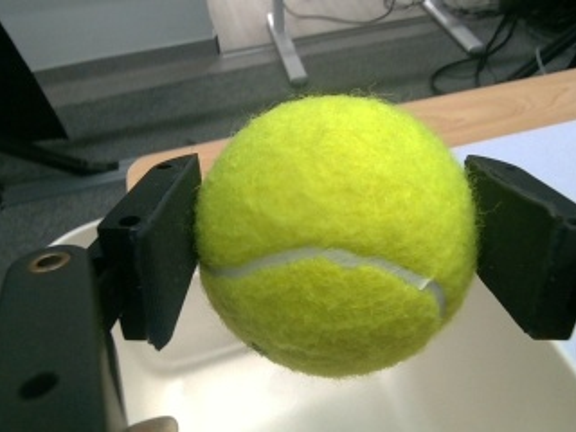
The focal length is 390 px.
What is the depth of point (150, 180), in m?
0.094
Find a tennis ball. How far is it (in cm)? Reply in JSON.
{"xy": [335, 209], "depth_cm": 8.1}
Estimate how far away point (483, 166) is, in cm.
10.3
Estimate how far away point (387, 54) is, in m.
1.685
